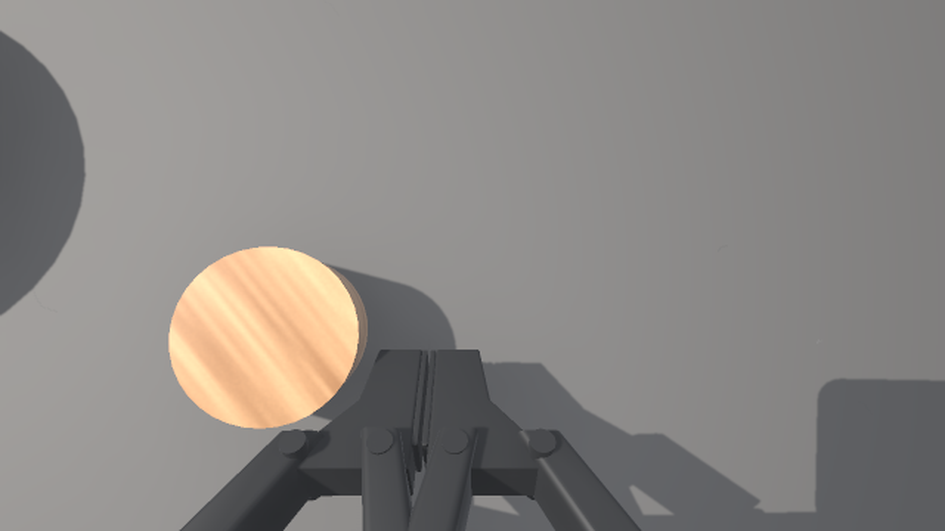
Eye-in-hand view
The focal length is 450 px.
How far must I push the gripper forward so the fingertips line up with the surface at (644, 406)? 6 millimeters.
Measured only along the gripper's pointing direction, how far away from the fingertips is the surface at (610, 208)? 42 millimeters.
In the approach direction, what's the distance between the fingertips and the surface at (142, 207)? 27 millimeters.
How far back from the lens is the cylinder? 89 millimeters.
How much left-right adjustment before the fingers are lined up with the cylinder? Left by 31 millimeters.
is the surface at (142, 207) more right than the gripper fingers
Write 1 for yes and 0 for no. 0
